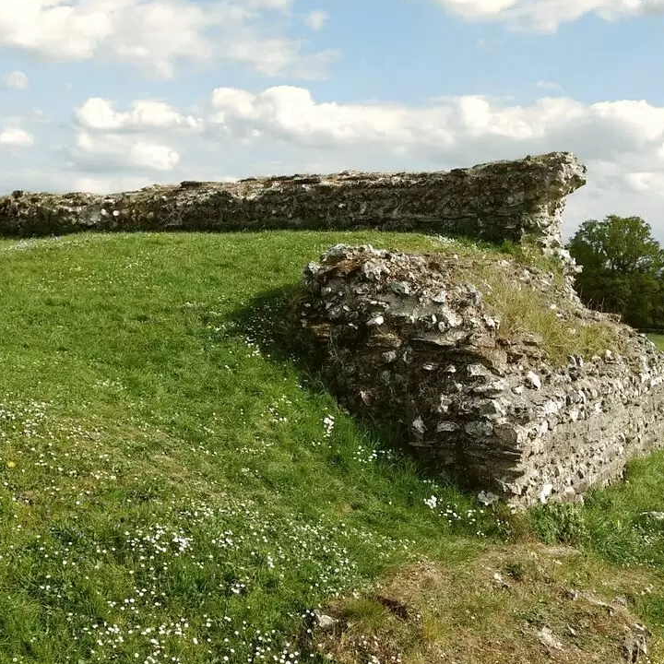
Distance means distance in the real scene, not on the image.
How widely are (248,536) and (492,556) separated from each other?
3.14 metres

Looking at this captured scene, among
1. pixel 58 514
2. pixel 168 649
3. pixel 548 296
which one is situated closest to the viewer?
pixel 168 649

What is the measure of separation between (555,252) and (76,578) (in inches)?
648

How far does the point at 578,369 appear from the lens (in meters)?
11.7

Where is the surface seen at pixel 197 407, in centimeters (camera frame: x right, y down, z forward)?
(-204, 115, 1039)

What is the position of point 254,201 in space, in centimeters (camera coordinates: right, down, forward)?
(-254, -431, 2255)

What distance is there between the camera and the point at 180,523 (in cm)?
759

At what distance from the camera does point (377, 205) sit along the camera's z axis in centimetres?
2143

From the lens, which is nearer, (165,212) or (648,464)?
(648,464)

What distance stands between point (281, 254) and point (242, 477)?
8671 mm

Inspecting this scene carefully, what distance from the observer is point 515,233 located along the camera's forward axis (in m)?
19.7

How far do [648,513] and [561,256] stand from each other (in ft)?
33.4

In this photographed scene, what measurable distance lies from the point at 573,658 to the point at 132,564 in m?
4.62

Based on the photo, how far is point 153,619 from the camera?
646cm

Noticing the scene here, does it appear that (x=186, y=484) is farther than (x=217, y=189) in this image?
No

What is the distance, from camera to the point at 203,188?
23862 millimetres

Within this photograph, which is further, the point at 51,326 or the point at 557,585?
the point at 51,326

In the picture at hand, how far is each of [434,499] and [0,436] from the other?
571cm

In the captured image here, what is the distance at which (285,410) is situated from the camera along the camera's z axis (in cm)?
1057

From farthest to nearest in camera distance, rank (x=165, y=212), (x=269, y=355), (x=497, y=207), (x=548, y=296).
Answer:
(x=165, y=212)
(x=497, y=207)
(x=548, y=296)
(x=269, y=355)

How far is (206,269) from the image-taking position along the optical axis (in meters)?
15.7

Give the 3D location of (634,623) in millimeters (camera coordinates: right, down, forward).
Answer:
(3497, 3368, 7813)

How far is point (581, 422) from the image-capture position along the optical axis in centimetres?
1127
